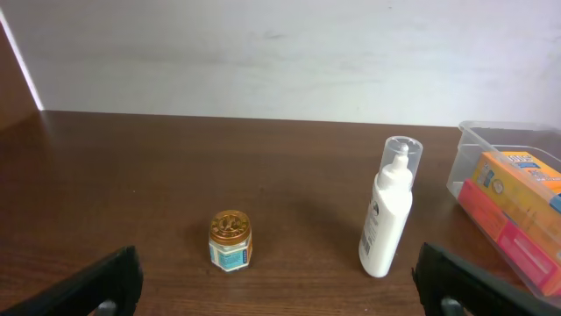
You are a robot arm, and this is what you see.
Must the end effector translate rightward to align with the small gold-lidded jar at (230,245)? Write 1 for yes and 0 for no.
0
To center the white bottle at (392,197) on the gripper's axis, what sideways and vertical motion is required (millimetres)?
93 mm to the right, 62 mm down
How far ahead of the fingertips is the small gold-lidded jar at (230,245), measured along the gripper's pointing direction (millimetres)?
133 mm
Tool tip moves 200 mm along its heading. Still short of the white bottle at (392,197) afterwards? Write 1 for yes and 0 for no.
0
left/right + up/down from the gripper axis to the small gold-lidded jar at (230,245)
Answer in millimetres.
47 mm to the left, 118 mm down
